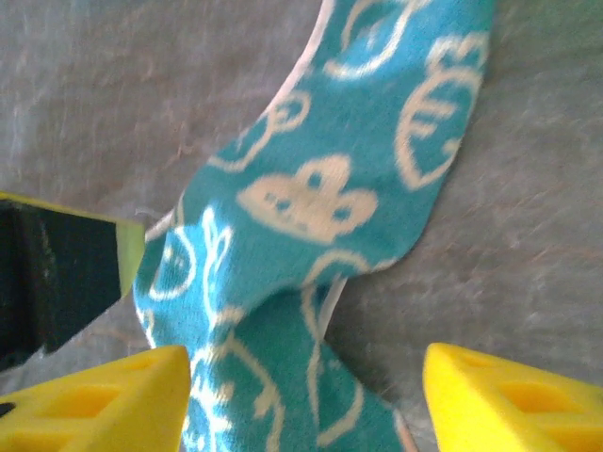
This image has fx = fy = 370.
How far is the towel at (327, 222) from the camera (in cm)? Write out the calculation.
True size ≈ 11.3 cm
Opposite edges: (184, 192), (415, 241)
Size in the image = sqrt((415 - 184)^2 + (241 - 192)^2) = 236 px
Distance = focal length * true size / size in the image = 370 * 11.3 / 236 = 17.7 cm
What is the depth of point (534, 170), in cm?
15.8
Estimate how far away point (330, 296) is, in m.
0.19
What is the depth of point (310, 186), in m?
0.17
